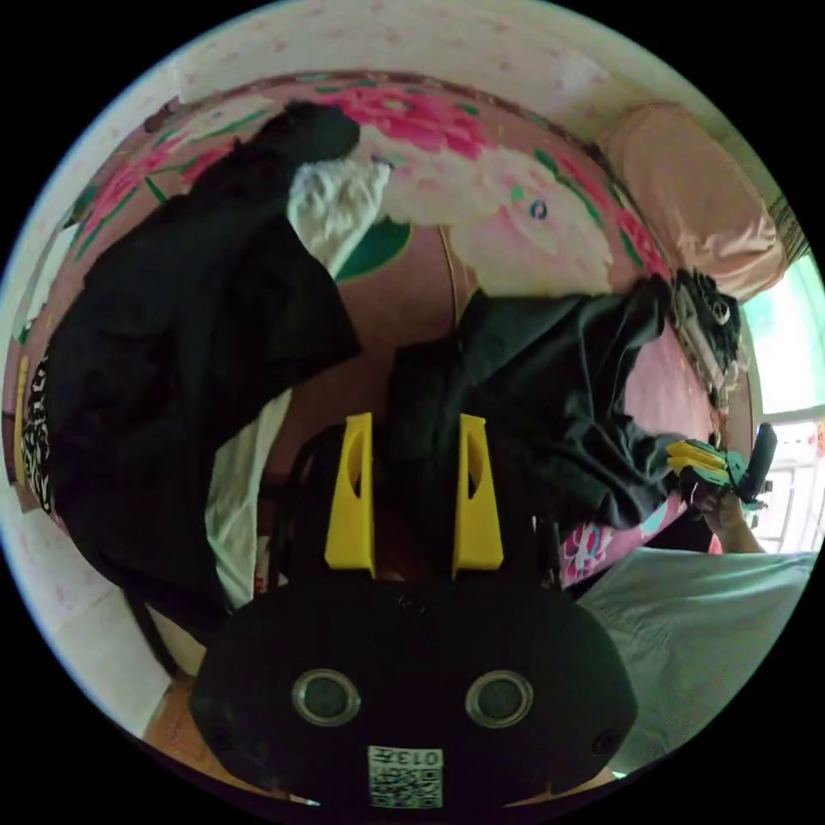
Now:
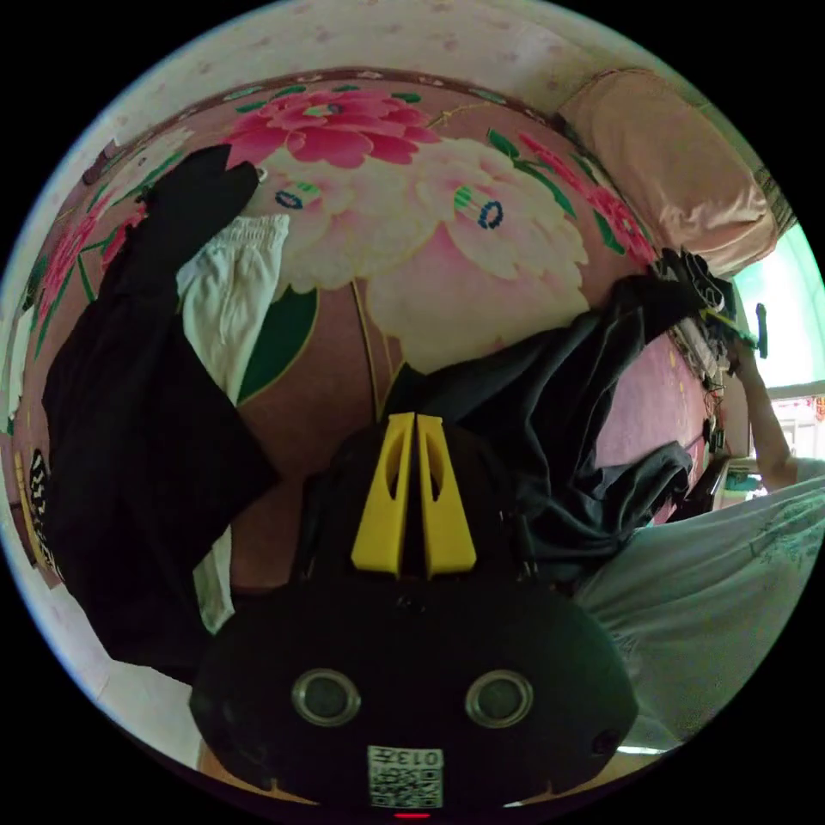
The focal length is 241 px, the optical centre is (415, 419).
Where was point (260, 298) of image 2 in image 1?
[365, 214]
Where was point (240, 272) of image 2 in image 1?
[346, 194]
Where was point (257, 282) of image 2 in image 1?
[363, 203]
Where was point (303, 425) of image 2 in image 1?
[392, 311]
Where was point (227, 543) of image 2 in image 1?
[281, 411]
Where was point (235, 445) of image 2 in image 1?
[327, 307]
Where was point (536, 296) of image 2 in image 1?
[573, 273]
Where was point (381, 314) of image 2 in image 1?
[461, 250]
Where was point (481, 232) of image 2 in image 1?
[531, 219]
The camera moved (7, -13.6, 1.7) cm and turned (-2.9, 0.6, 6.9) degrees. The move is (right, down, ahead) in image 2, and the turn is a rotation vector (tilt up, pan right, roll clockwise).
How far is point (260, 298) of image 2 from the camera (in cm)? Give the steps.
Same point in image 1: (365, 214)
Lens distortion: too large to triangulate
Depth: about 21.5 cm
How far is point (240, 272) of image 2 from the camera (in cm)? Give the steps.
Same point in image 1: (346, 194)
Lens distortion: too large to triangulate
Depth: about 20.8 cm
